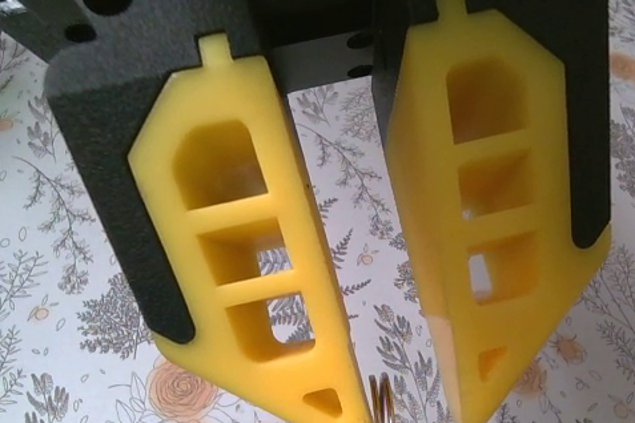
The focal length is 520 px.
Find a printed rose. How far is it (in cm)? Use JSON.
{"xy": [180, 395], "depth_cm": 29.6}
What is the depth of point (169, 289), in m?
0.070
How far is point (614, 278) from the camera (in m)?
0.372
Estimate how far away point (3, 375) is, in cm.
29.0
